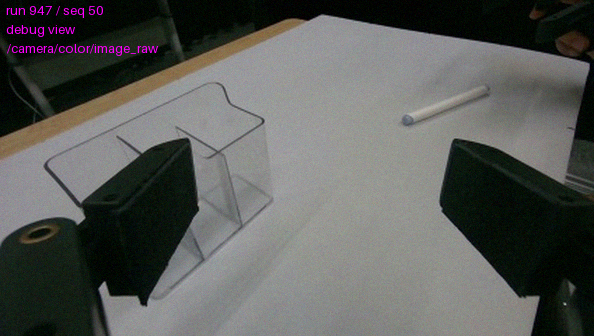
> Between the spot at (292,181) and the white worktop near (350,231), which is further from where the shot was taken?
Given the white worktop near (350,231) and the spot at (292,181), the farther one from the lens is the spot at (292,181).
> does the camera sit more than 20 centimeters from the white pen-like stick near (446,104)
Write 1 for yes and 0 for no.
1
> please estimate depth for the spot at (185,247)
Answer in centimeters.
The distance from the camera to the spot at (185,247) comes out to 22.4 centimeters.
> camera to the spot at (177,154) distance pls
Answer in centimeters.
Relative to the camera, the spot at (177,154) sits at a depth of 8.7 centimeters.
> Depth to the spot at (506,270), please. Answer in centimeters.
In camera coordinates, the spot at (506,270) has a depth of 7.8 centimeters.
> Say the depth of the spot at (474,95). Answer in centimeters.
The spot at (474,95) sits 39.8 centimeters from the camera.
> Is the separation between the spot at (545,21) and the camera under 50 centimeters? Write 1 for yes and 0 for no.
1
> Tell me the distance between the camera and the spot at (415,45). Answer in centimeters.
The range from the camera to the spot at (415,45) is 55.6 centimeters.
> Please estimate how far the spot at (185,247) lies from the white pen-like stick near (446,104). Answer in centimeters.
The 3D distance between the spot at (185,247) and the white pen-like stick near (446,104) comes to 34.3 centimeters.
